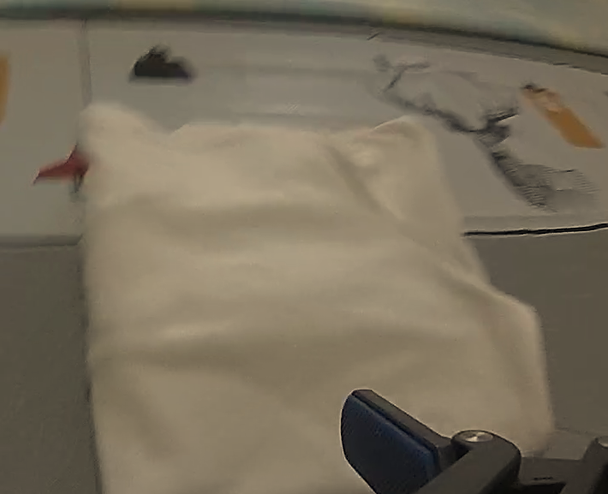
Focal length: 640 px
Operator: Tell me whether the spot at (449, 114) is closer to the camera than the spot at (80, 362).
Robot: No.
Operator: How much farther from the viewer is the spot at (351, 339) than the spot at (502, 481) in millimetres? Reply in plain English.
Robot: My estimate is 207 millimetres.
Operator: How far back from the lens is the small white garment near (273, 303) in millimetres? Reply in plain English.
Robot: Roughly 299 millimetres.
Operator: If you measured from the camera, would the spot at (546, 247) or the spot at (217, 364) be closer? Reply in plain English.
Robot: The spot at (217, 364) is closer to the camera.
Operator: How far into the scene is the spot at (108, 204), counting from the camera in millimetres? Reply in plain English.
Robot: Looks like 315 millimetres.
